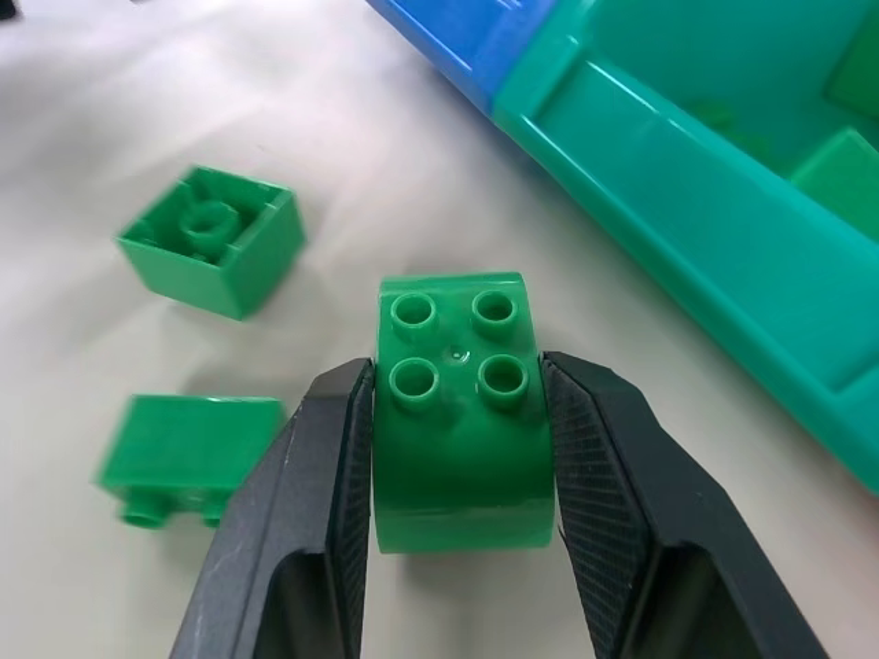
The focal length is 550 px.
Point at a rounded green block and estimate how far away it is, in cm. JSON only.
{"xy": [459, 411], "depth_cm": 9.3}
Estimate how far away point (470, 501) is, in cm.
8.7
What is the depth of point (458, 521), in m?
0.090
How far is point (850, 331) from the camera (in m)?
0.089
